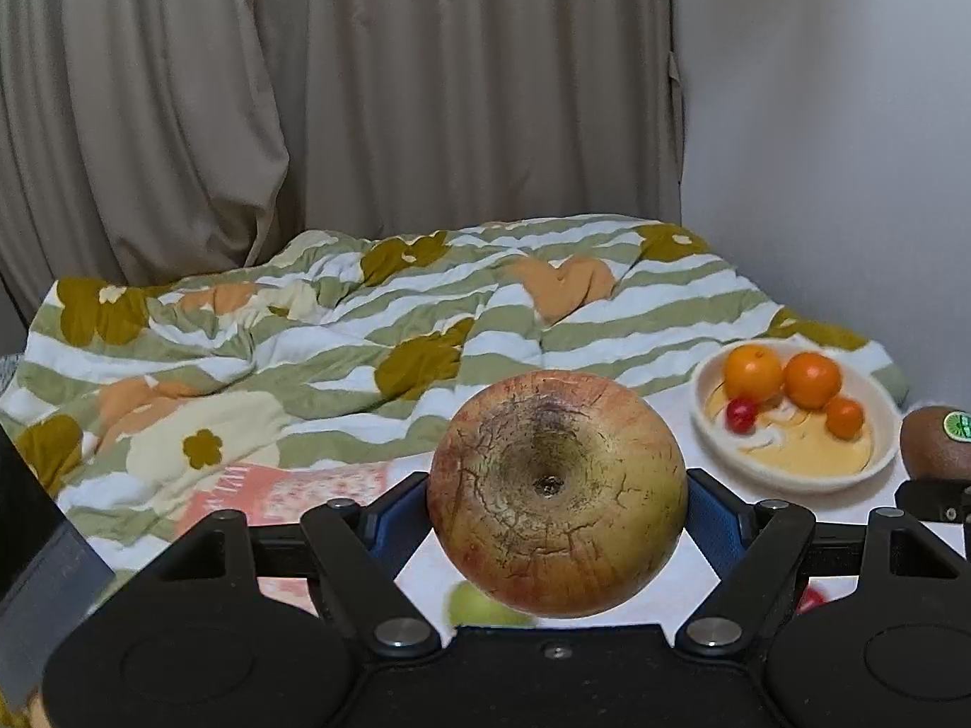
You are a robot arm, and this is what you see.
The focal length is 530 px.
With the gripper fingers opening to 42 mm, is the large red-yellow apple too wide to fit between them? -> yes
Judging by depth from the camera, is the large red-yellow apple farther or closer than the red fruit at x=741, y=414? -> closer
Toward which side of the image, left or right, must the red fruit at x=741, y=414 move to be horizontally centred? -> left
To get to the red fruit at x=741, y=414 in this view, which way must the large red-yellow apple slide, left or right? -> right
